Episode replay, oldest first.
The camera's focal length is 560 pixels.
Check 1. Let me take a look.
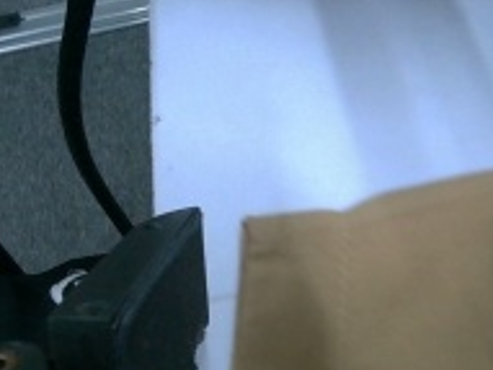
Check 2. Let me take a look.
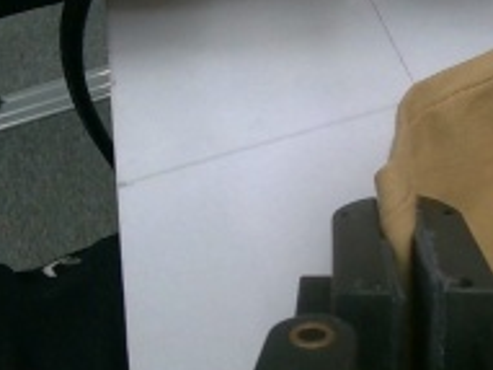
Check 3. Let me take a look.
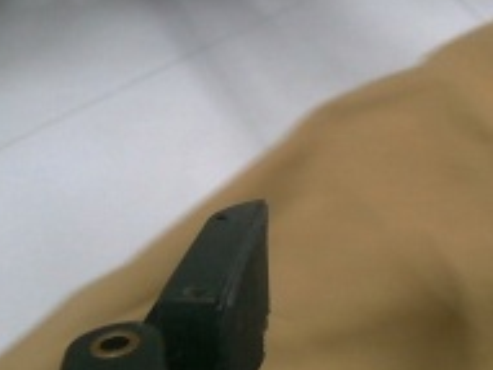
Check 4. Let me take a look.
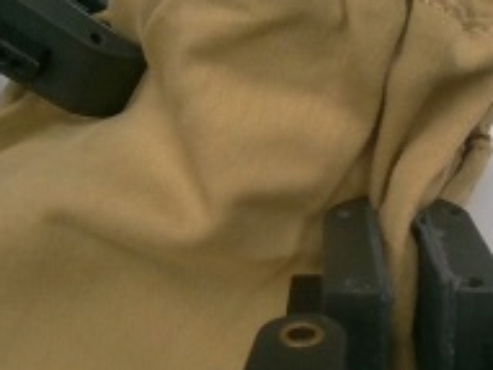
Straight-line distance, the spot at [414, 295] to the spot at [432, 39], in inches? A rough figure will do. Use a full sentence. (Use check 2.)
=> A straight line from the spot at [414, 295] to the spot at [432, 39] would be 6 inches long.
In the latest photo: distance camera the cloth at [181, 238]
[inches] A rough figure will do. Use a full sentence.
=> The z-distance from the camera to the cloth at [181, 238] is 4 inches.
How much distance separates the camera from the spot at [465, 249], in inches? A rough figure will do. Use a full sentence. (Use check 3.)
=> The camera is separated from the spot at [465, 249] by 6 inches.
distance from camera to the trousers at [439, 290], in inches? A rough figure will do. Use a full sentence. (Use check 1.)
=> The range from the camera to the trousers at [439, 290] is 4 inches.
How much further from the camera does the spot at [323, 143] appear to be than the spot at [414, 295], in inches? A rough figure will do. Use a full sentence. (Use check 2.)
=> Seen from the camera, the spot at [323, 143] lies further off than the spot at [414, 295] by about 4 inches.
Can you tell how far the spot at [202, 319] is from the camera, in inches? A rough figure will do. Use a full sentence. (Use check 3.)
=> The distance from the camera to the spot at [202, 319] comes out to 3 inches.
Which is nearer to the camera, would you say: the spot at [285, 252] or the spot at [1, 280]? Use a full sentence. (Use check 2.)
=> Of the spot at [285, 252] and the spot at [1, 280], the one in front from the camera's view is the spot at [285, 252].
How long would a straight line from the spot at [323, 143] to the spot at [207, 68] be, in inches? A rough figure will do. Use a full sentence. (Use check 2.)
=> The real-world distance between the spot at [323, 143] and the spot at [207, 68] is approximately 2 inches.
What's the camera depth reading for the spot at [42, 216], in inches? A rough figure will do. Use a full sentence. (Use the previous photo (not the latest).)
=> The spot at [42, 216] lies at roughly 8 inches from the camera.
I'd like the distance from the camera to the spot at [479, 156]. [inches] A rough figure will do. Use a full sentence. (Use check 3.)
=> From the lens, the spot at [479, 156] is about 6 inches away.
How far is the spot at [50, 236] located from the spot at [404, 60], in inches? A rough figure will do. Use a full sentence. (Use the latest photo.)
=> The Euclidean distance from the spot at [50, 236] to the spot at [404, 60] measures 3 inches.
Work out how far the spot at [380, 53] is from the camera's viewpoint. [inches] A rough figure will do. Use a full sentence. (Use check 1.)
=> From the look of it, the spot at [380, 53] is 6 inches from the camera.
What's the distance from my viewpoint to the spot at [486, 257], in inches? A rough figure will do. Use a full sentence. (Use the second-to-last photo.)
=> Relative to the camera, the spot at [486, 257] sits at a depth of 6 inches.
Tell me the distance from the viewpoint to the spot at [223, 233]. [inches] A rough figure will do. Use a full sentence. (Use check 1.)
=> Relative to the camera, the spot at [223, 233] sits at a depth of 5 inches.
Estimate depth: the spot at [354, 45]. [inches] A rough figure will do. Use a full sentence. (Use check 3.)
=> Seen from the camera, the spot at [354, 45] lies at a depth of 8 inches.
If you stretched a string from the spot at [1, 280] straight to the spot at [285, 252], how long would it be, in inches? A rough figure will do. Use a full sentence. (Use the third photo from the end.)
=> Measured point to point, the spot at [1, 280] and the spot at [285, 252] are 8 inches apart.
